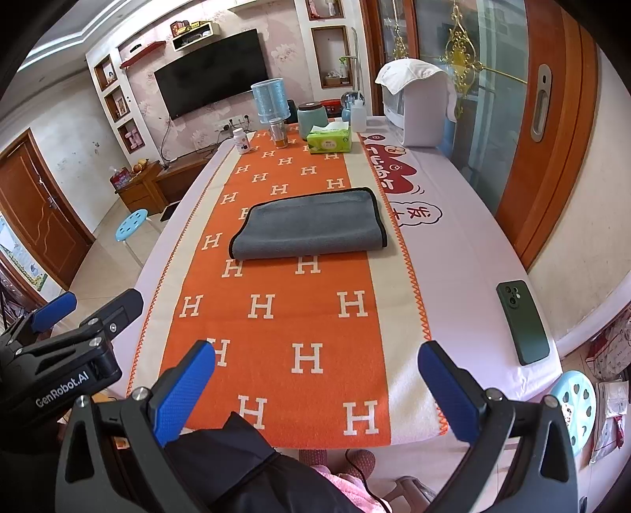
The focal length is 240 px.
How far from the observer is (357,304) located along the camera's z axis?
0.37 m

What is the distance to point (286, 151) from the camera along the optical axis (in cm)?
76.8

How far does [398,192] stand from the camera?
534 mm

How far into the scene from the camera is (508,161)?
49.8cm

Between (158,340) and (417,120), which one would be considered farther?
(417,120)

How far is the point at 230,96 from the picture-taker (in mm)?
1725

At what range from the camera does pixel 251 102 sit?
6.034 feet

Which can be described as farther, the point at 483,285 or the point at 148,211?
the point at 148,211

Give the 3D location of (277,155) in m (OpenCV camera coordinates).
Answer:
(-0.133, -0.399, 0.756)

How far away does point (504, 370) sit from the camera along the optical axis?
10.01 inches

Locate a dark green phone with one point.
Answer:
(522, 322)

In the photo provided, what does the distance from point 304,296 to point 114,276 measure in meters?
2.34

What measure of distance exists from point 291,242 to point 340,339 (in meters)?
0.20

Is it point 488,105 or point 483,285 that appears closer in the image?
point 483,285

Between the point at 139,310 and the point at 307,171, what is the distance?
0.62 metres

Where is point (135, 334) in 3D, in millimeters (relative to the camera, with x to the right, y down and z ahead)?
(-380, 132, 389)

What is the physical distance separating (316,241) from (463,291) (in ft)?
0.90

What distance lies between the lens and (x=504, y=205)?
427 millimetres
